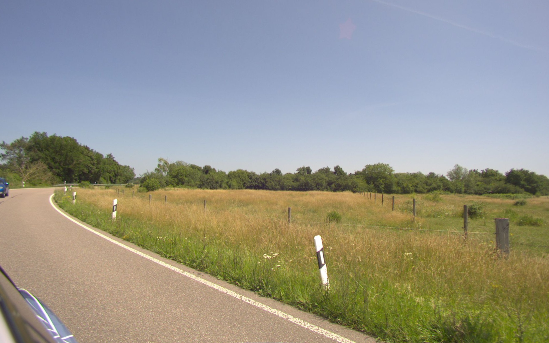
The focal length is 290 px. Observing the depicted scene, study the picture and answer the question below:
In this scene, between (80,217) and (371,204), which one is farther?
(371,204)

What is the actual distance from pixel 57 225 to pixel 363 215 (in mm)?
20655

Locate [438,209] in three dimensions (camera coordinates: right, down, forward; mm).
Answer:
(15696, 3549, 26583)

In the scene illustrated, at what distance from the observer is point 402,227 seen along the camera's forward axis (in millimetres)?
16157

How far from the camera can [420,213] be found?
2593 centimetres

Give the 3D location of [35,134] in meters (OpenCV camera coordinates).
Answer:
(-57.80, -8.64, 70.17)

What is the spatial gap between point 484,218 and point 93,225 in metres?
26.8

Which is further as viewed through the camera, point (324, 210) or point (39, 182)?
point (39, 182)

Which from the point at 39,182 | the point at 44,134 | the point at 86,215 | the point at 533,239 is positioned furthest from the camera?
the point at 44,134

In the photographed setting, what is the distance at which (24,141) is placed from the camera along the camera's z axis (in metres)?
68.5

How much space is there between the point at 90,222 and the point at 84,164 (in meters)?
76.8

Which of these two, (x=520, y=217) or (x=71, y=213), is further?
(x=520, y=217)

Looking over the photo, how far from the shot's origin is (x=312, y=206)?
104ft

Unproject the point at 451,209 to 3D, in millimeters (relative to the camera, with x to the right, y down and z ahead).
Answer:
(17206, 3604, 27055)

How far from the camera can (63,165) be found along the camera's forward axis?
2746 inches

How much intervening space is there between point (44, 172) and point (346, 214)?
73.0 m

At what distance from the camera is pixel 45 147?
68723 millimetres

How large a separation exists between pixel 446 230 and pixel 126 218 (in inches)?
653

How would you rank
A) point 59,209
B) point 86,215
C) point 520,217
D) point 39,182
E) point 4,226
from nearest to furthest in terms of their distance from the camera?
point 4,226, point 86,215, point 59,209, point 520,217, point 39,182

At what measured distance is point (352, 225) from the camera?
1902 cm

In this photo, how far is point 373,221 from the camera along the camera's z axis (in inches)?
782

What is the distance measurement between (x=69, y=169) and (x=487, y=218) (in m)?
85.9

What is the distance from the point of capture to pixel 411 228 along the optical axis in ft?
52.1
